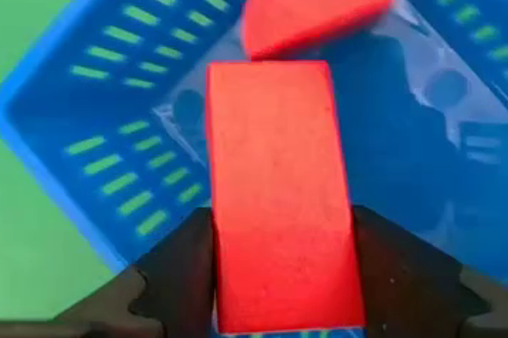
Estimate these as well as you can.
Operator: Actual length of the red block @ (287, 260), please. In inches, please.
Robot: close to 2.4 inches
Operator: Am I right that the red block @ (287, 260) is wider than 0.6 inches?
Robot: yes
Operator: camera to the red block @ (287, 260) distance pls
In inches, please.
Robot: Somewhere near 3.7 inches.
